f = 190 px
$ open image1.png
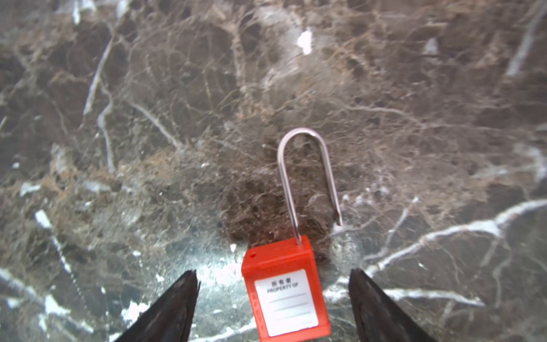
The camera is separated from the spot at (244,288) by 12 cm.
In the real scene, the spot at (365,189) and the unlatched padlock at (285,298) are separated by 7 cm, point to point.
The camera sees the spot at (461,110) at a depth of 11 cm.
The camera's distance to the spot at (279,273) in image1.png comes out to 10 cm.
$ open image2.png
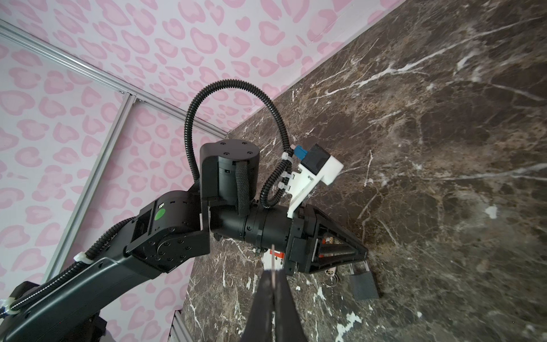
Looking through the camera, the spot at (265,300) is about 7 cm away.
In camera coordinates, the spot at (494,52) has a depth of 22 cm.
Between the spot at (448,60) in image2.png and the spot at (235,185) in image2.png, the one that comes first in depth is the spot at (235,185) in image2.png.
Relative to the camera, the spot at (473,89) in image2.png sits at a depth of 22 cm.
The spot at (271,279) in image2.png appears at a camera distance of 8 cm.
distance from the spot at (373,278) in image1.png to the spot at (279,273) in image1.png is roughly 6 cm
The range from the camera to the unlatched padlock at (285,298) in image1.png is 10 cm.
